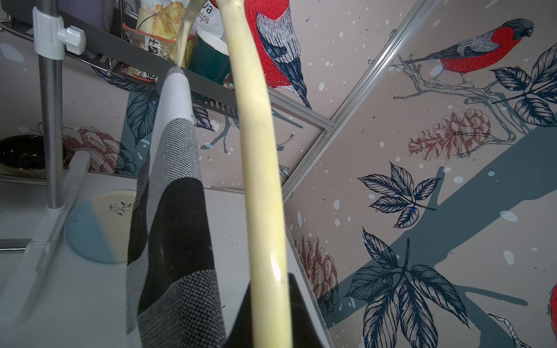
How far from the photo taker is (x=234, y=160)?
80.3 cm

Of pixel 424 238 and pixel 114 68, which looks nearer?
pixel 114 68

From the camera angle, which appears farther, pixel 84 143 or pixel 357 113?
pixel 357 113

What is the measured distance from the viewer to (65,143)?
1.751 feet

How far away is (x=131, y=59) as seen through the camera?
12.98 inches

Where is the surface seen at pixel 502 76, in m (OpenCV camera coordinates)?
(0.514, -0.196, 0.438)

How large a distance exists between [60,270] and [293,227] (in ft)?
2.39

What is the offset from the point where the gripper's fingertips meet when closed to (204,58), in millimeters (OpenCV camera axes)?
(-135, -251, 279)

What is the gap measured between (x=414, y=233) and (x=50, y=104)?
796 mm

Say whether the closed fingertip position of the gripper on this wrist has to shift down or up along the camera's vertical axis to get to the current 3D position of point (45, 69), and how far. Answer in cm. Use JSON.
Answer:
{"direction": "up", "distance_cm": 18.1}

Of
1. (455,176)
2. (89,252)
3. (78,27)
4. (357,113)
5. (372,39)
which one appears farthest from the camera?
(357,113)

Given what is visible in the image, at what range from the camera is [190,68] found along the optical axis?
392 mm

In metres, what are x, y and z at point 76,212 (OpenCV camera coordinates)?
(-0.472, 0.095, 0.463)

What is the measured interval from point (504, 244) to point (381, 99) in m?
0.47

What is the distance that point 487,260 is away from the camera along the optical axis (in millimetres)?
414

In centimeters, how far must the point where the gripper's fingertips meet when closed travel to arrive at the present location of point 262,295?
4.8

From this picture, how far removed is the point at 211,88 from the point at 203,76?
1.00 inches

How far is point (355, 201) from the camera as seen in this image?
0.68 metres

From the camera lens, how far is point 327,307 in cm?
69.3

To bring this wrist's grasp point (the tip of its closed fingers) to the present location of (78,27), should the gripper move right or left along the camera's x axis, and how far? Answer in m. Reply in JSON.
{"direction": "left", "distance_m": 0.281}

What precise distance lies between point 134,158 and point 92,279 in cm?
34.2

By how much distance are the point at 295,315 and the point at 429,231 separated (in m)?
0.59

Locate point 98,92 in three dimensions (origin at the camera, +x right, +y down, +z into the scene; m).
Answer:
(-0.452, -0.187, 0.498)

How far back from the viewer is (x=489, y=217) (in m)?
0.42

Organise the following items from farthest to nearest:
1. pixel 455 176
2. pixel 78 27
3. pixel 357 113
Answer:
pixel 357 113 > pixel 455 176 > pixel 78 27

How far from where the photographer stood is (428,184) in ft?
1.70

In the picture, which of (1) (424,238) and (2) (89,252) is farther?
(1) (424,238)
